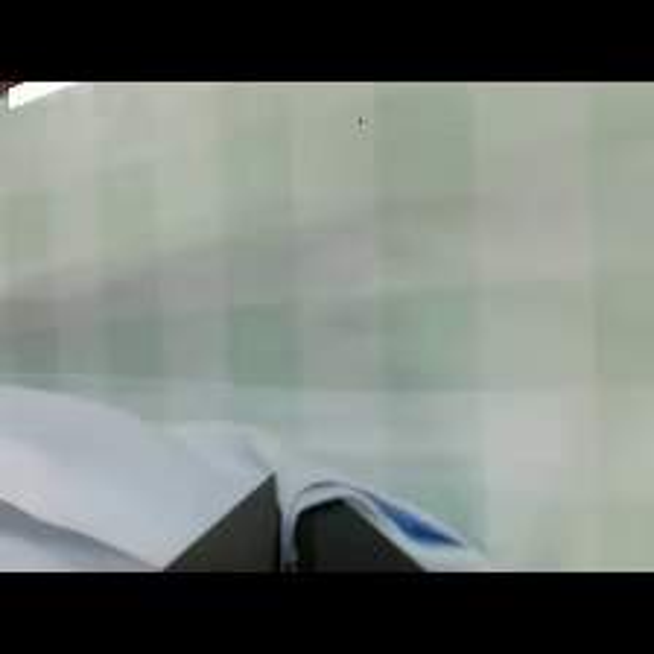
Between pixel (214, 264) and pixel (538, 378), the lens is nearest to pixel (538, 378).
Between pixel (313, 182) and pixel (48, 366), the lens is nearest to pixel (313, 182).
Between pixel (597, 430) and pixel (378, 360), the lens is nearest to pixel (597, 430).
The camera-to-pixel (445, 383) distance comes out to 25.8 centimetres.
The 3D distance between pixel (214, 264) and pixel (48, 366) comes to 12.8 centimetres.
